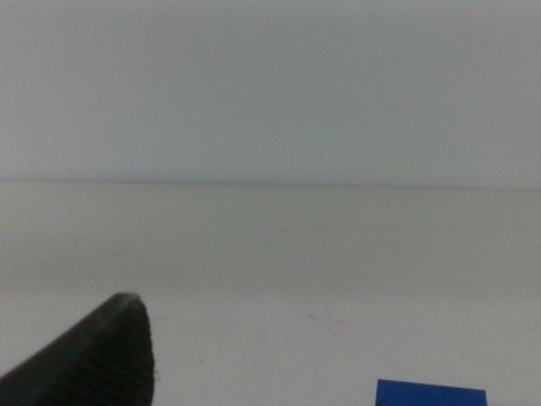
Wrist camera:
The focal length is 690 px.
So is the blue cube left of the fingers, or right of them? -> right
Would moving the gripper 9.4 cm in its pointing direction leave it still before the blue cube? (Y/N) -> Y
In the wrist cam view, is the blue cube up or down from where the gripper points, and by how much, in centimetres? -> It's 15.0 cm down.
